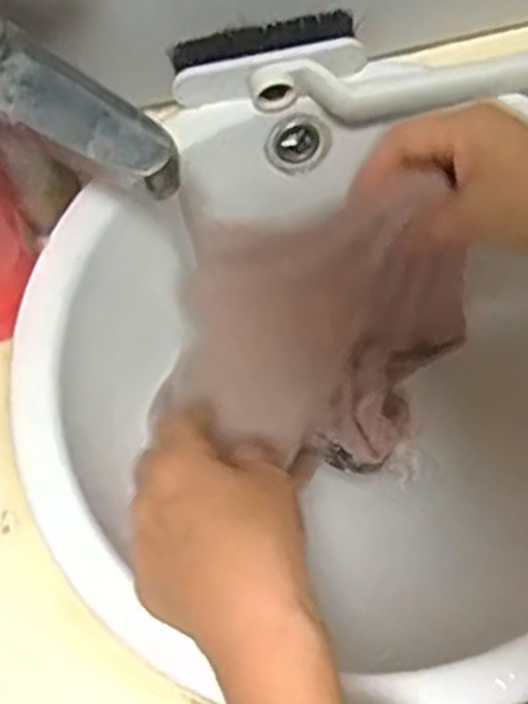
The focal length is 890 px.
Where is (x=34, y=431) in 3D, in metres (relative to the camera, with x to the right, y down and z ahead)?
(-0.121, 0.042, 0.475)

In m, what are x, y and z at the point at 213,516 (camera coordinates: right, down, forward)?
(-0.019, 0.064, 0.342)

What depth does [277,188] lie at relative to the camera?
63.7cm

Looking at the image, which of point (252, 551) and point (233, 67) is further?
point (233, 67)

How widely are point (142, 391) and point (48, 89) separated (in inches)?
6.92

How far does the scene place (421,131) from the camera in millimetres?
403

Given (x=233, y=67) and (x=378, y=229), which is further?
(x=233, y=67)

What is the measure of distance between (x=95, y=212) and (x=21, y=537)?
186 mm

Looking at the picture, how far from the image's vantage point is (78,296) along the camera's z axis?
1.678 ft

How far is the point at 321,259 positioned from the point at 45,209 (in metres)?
0.193

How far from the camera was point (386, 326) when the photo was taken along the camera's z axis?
0.567 meters

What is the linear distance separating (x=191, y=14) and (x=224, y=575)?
14.40 inches

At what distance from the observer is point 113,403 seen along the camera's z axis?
0.513m

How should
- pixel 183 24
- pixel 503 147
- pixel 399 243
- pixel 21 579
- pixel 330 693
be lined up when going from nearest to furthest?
pixel 330 693 → pixel 503 147 → pixel 399 243 → pixel 21 579 → pixel 183 24

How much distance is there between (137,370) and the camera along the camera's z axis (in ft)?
1.709

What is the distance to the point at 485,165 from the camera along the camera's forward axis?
15.11 inches

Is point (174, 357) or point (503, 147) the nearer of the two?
point (503, 147)

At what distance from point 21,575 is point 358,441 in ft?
0.744

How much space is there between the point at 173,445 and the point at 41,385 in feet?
0.475

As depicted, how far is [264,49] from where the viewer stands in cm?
52.2

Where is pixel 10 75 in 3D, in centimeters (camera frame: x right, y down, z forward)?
(-11.8, -12.8, 42.9)

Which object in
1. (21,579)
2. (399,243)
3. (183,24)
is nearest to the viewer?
(399,243)

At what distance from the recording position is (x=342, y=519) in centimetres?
57.3
